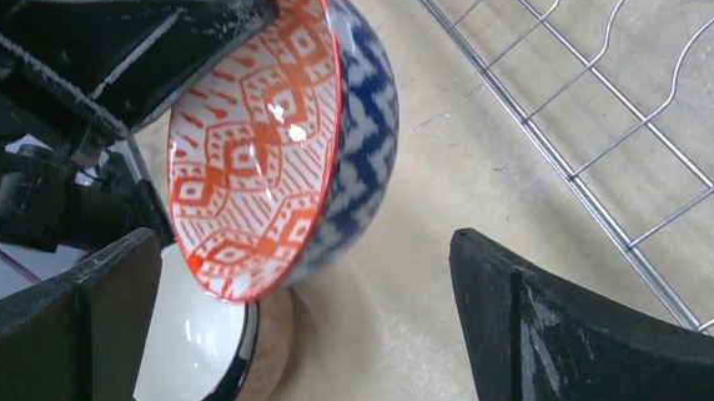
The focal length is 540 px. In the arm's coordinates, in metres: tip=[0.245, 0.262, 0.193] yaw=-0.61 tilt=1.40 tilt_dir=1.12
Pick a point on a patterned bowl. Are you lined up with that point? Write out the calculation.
Patterned bowl: pixel (283, 126)
Spot straight below the gripper: (308, 239)
Offset right in the image ≈ -0.033 m
Offset up in the image ≈ 0.059 m
Image right, in the arm's axes = (cos(yaw), sin(yaw)) = (cos(-0.61), sin(-0.61)) = (0.820, -0.573)
Image up, in the arm's axes = (-sin(yaw), cos(yaw)) = (0.573, 0.820)
Move = offset right × image right + offset up × image up = -0.033 × (0.820, -0.573) + 0.059 × (0.573, 0.820) = (0.007, 0.067) m
Target = tip + move = (0.245, 0.262) + (0.007, 0.067) = (0.252, 0.329) m
Distance to move = √(0.007² + 0.067²) = 0.067 m
Lined up (within 0.02 m)? 0.067 ≥ 0.02, so no
